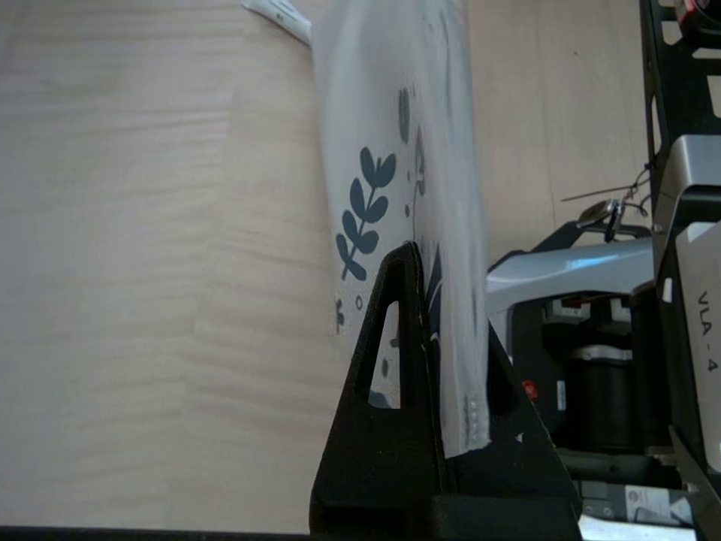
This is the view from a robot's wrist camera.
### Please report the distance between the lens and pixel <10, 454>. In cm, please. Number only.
19.8

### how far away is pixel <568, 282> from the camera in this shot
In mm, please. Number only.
764

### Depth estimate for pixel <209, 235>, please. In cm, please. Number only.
23.2

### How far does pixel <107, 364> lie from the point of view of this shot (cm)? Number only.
21.0

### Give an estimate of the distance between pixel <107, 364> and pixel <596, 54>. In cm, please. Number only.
142.4

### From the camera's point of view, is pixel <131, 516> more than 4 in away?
Yep

